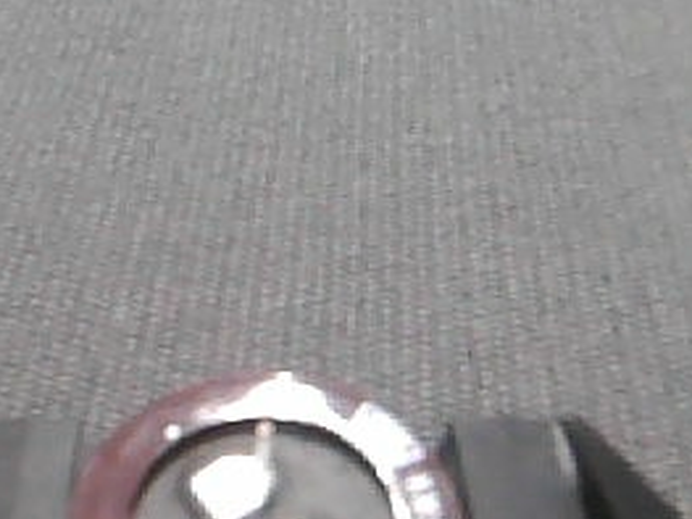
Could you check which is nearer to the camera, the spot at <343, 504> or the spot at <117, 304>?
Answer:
The spot at <343, 504>.
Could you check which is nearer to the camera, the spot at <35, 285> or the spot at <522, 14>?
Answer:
The spot at <35, 285>.
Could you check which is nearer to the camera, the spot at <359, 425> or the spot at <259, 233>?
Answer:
The spot at <359, 425>.
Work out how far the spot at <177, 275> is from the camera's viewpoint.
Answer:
Approx. 179 mm.
